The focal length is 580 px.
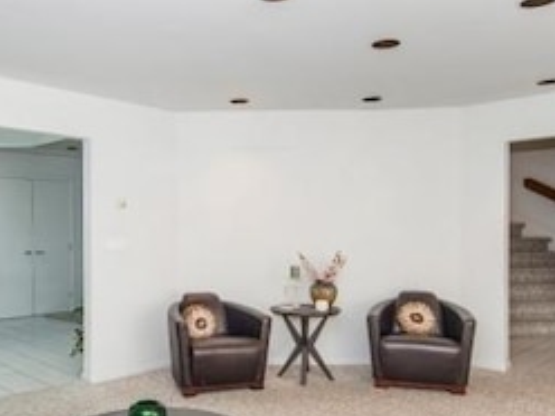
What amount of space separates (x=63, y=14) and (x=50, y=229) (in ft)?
19.6

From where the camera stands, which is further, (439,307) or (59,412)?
(439,307)

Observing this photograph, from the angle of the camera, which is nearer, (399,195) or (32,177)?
(399,195)

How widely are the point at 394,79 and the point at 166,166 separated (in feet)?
7.26

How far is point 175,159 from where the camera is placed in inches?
220

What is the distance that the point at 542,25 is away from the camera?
3.59 m

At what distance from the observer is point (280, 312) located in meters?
5.06

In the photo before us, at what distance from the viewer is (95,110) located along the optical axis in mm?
4907

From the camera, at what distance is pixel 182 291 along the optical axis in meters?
5.58

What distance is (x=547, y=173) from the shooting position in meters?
8.56

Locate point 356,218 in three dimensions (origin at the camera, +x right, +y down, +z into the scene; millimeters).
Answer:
(728, 119, 5766)

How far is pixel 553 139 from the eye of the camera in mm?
5567

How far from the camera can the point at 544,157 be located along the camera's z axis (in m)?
8.60

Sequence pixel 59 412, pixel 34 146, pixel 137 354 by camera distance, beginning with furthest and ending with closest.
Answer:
pixel 34 146 → pixel 137 354 → pixel 59 412

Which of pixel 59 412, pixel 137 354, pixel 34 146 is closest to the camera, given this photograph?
pixel 59 412

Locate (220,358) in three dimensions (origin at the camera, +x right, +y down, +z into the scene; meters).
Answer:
(-0.48, 1.21, 4.49)

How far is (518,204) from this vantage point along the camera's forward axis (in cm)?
867

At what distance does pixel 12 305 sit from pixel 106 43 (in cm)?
564

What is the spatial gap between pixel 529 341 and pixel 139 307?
4455 mm

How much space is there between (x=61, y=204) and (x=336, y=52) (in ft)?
19.7

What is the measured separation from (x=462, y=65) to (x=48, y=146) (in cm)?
590

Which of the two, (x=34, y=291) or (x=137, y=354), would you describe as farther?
(x=34, y=291)

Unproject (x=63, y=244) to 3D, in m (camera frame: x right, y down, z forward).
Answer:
(-3.34, 0.58, 8.57)
